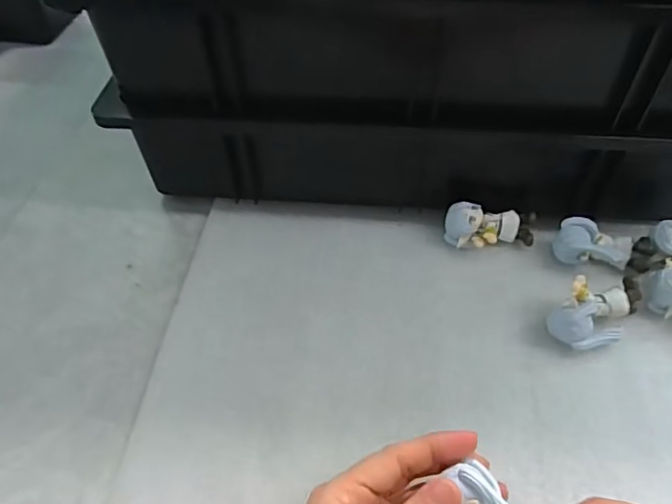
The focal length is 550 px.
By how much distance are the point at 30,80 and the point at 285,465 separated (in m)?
0.476

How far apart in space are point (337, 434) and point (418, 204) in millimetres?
197

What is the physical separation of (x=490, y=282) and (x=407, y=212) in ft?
0.291

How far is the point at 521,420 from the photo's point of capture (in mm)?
325

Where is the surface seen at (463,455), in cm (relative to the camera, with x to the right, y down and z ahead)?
(6.1, 9.8, 26.5)

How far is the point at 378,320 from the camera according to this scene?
373 millimetres

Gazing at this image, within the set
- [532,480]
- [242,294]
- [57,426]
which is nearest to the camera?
[532,480]

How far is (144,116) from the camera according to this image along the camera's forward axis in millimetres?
390

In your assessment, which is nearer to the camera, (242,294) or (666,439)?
(666,439)

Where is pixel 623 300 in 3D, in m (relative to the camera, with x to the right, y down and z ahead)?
(0.183, 0.031, 0.350)

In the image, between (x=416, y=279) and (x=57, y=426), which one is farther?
(x=416, y=279)

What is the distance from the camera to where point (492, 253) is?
403 mm

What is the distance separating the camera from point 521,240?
0.404 meters

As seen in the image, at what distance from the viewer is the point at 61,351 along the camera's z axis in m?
0.368

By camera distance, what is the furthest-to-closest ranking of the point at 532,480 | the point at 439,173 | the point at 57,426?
the point at 439,173 → the point at 57,426 → the point at 532,480

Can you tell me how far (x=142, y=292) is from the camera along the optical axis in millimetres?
394

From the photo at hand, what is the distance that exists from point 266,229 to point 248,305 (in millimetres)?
70

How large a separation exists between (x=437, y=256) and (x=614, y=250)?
120 mm

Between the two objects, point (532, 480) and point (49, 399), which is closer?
point (532, 480)

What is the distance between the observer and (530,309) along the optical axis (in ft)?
1.211

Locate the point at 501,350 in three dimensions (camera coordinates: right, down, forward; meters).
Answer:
(0.107, 0.064, 0.354)

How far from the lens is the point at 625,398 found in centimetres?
33.3

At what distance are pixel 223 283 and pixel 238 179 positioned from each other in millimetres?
81
